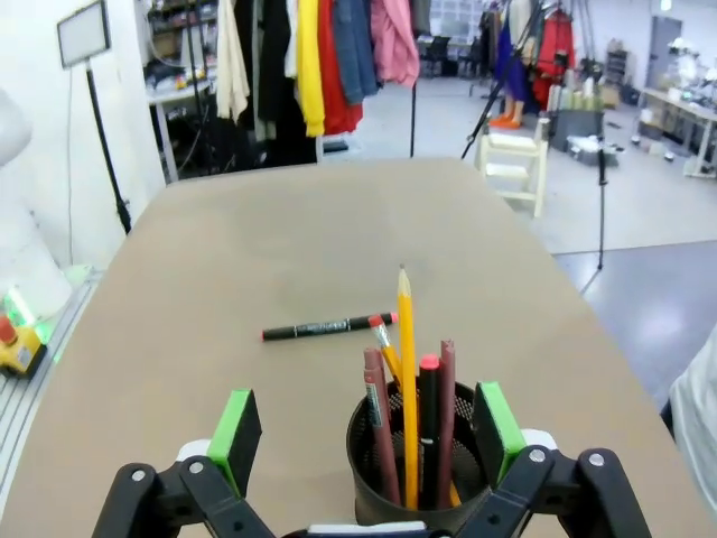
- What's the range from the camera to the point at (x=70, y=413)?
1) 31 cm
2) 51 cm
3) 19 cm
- 1)
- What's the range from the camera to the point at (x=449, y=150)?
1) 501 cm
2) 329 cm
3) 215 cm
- 2)
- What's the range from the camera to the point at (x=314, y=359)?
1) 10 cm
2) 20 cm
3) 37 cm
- 3)
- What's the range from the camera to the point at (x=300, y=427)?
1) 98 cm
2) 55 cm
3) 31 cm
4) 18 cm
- 3)
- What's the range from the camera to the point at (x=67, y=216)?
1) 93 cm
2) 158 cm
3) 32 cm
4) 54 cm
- 1)
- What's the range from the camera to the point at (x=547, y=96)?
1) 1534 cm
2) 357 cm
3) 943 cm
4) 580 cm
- 2)
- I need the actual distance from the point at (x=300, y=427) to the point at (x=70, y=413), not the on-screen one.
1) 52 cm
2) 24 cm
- 2)
